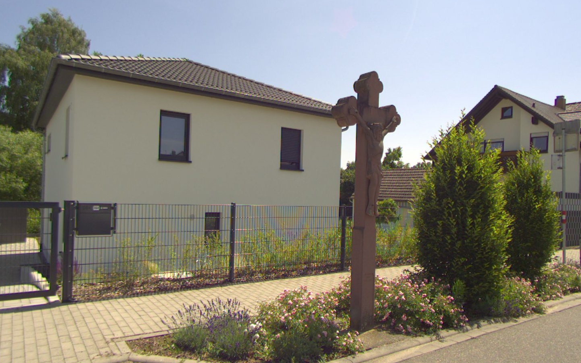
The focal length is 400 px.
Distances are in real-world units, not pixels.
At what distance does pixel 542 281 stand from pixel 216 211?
330 inches

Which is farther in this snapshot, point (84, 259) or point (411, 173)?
point (411, 173)

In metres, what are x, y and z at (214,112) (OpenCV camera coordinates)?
(-2.32, -2.02, 12.03)

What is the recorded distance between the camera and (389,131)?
488 centimetres

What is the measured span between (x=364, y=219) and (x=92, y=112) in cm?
829

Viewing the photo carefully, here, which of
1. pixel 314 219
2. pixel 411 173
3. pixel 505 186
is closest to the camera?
pixel 505 186

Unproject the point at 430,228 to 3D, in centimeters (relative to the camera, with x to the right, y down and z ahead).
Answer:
(209, 67, 602)

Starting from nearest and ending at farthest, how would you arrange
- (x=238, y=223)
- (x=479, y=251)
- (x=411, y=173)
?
(x=479, y=251), (x=238, y=223), (x=411, y=173)

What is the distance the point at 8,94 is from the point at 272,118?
3478cm

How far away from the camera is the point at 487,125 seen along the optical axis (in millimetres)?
27286

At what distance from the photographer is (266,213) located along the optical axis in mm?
13144

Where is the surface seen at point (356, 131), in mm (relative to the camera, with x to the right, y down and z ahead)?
(762, -552, 4638)

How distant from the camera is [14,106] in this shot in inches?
1398

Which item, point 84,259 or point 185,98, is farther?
point 185,98

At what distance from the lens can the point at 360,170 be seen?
15.2 feet

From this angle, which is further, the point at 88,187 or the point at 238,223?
the point at 238,223

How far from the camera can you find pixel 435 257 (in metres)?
5.95

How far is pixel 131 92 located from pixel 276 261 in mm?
6386

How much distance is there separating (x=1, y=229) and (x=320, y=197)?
58.1 feet

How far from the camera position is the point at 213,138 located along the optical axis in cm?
1202

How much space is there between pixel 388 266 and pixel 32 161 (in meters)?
28.6

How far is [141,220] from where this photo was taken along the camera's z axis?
10733 mm

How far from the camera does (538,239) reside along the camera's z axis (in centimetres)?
731
